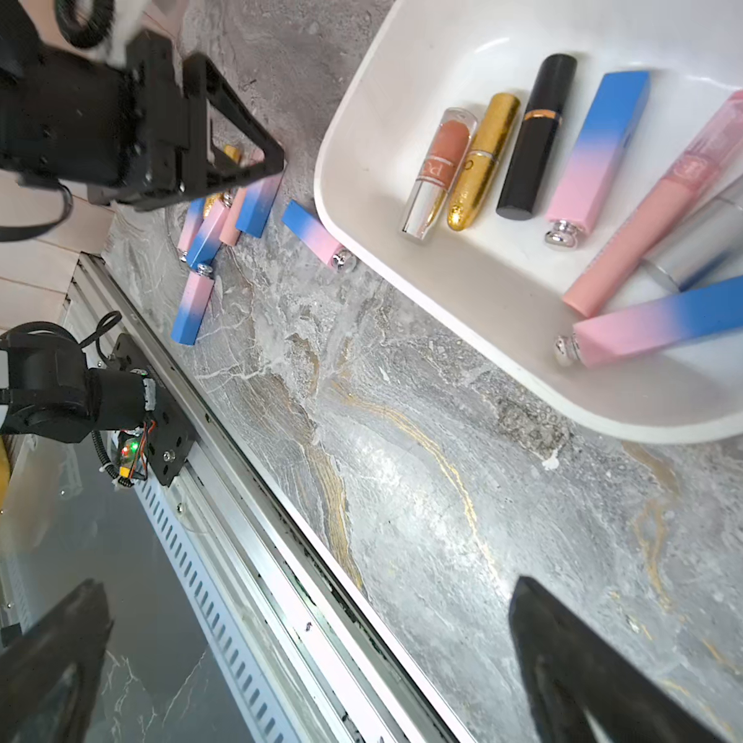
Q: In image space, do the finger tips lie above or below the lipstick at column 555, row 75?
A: below
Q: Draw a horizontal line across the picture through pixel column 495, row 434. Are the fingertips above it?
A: no
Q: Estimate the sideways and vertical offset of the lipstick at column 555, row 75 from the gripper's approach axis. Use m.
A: right by 0.130, up by 0.120
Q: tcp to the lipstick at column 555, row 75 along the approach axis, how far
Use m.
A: 0.209
